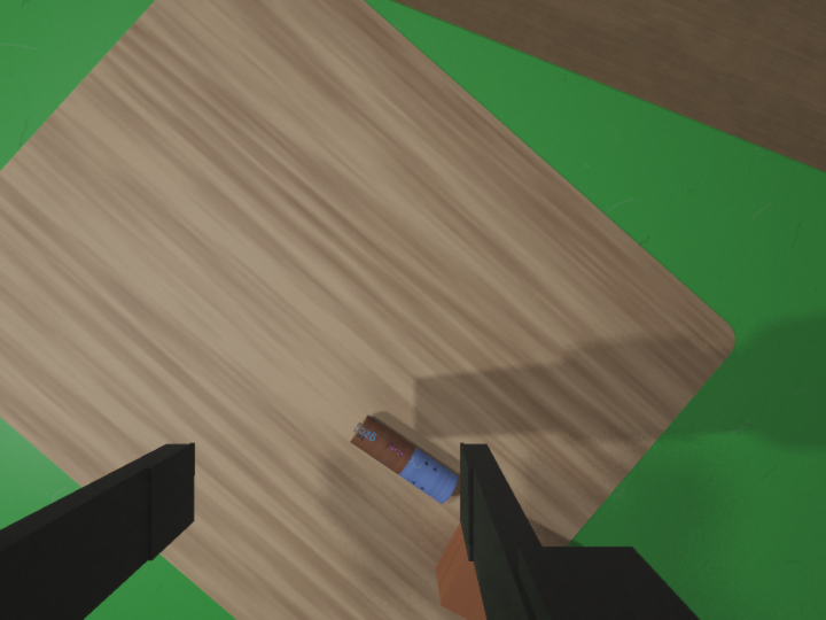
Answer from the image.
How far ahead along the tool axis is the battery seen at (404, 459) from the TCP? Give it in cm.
Measured along the approach axis, the fingertips are short of the battery seen at (404, 459) by 7 cm.
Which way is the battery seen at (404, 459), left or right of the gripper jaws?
The side of the gripper that the battery seen at (404, 459) is on is the right.
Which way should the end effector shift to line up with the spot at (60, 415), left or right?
In this image, the spot at (60, 415) sits on the gripper's left.
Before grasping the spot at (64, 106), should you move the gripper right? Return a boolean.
False
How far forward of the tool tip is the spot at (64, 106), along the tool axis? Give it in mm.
The forward distance from the fingertips along the gripper's axis to the spot at (64, 106) is 77 mm.
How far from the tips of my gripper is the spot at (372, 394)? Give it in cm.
From the fingertips, the distance to the spot at (372, 394) comes to 8 cm.
